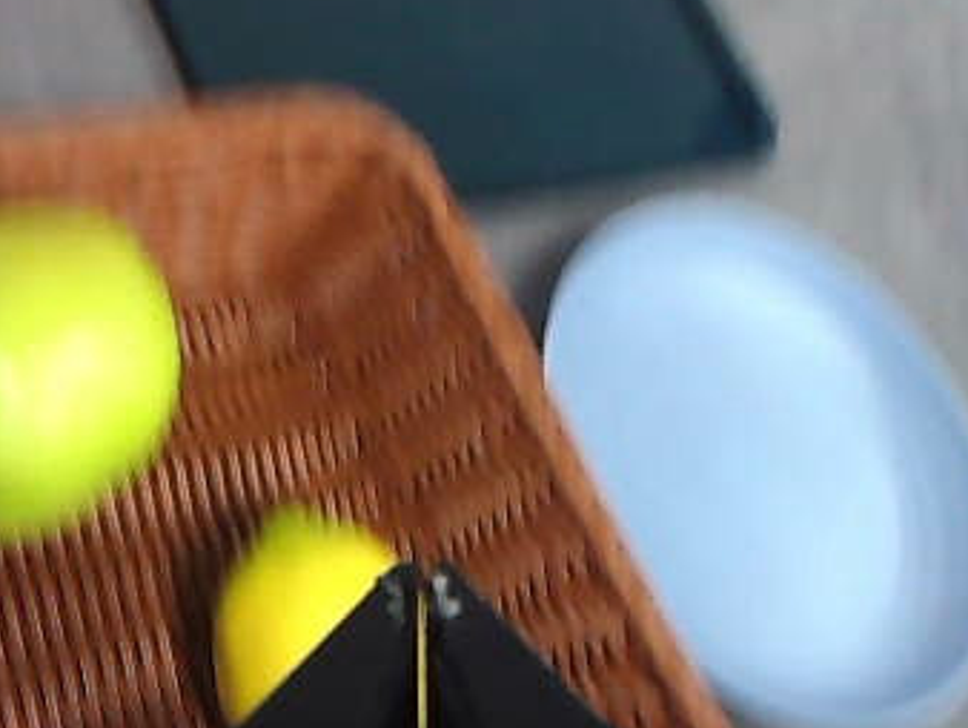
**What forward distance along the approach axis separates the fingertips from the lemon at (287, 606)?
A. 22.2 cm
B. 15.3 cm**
B

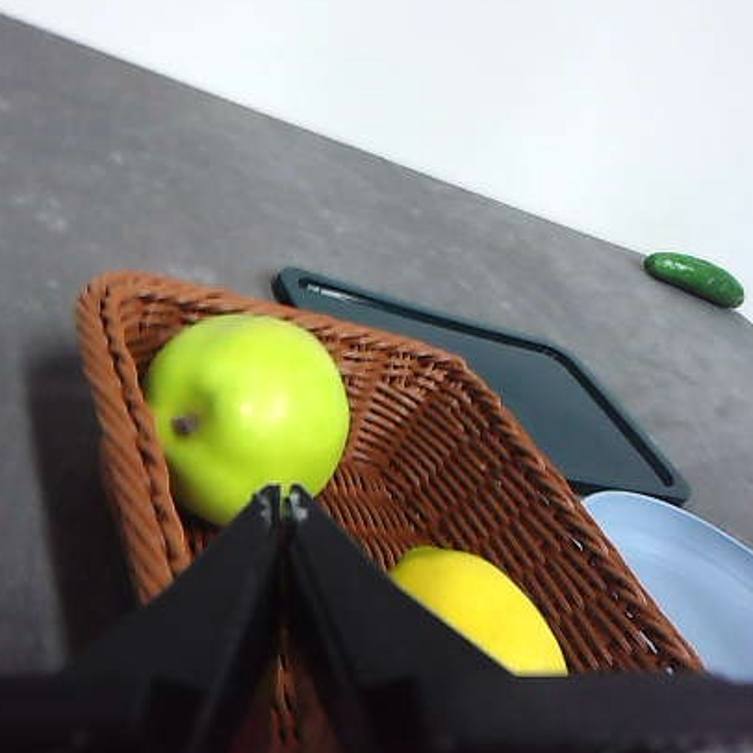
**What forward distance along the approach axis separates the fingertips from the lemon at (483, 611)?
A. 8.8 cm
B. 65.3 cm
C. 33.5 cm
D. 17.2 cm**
A

